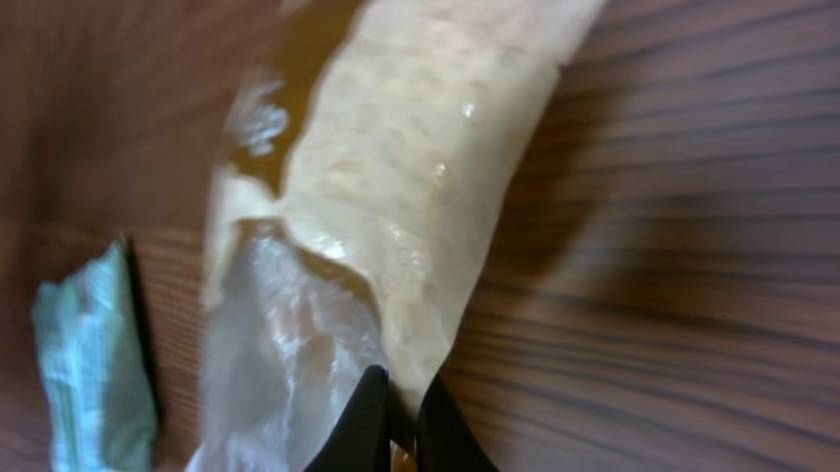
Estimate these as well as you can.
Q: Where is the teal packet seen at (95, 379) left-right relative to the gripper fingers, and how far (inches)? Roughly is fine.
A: Left: 6 inches
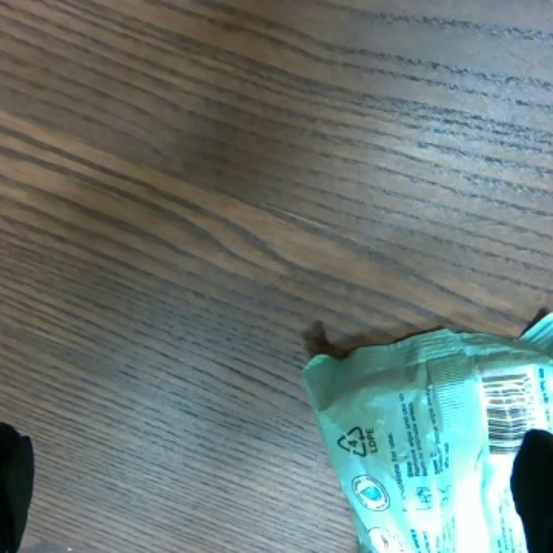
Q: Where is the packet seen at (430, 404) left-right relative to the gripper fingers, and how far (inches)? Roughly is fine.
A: Right: 2 inches
